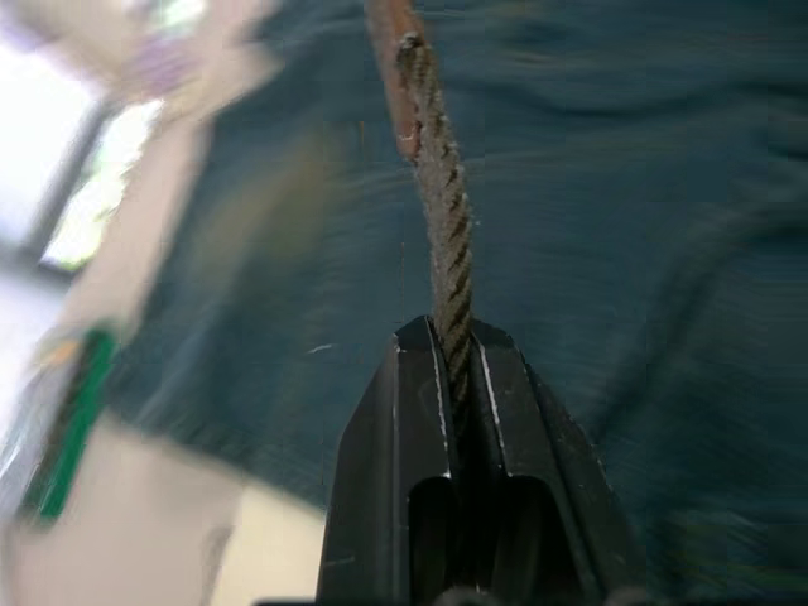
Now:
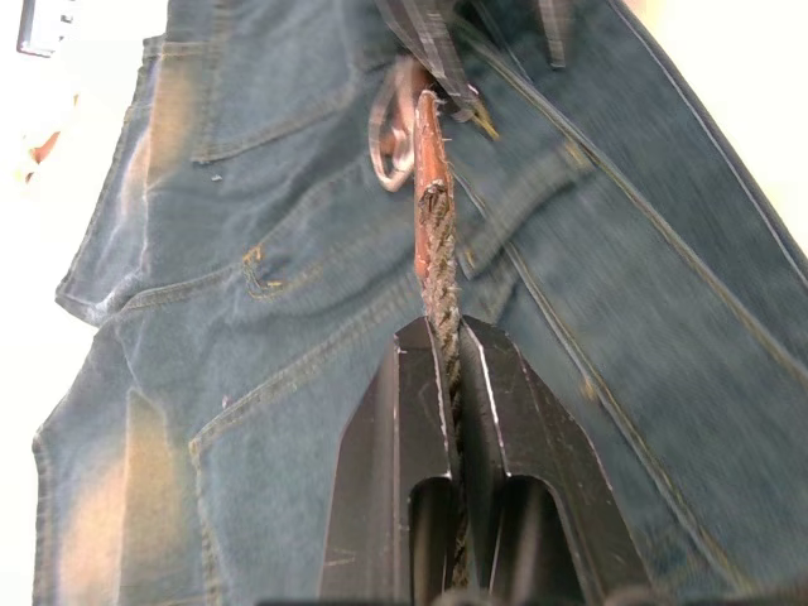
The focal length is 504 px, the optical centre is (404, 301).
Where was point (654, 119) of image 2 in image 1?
out of view
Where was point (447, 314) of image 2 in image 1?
moved
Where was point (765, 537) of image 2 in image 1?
out of view
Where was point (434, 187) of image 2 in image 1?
moved
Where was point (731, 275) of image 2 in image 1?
out of view
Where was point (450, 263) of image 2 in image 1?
moved
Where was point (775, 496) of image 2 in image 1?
out of view
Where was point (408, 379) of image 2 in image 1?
on the gripper
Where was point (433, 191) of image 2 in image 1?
moved
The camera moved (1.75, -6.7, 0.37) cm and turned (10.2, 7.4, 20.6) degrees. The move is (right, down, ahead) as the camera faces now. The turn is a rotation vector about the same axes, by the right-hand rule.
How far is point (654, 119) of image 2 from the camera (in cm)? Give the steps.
Same point in image 1: out of view, so can't triangulate
Depth ≈ 14.9 cm
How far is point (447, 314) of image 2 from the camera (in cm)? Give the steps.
Same point in image 1: it moved, so can't triangulate
Depth ≈ 8.8 cm
